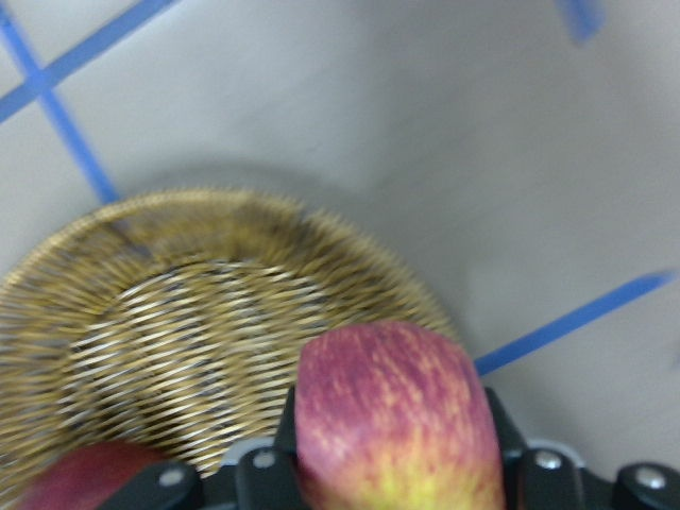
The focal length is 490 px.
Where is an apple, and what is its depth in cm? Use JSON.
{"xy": [395, 430], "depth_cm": 10.6}
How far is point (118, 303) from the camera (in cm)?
24.3
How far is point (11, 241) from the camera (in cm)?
25.3
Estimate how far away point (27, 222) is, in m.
0.251
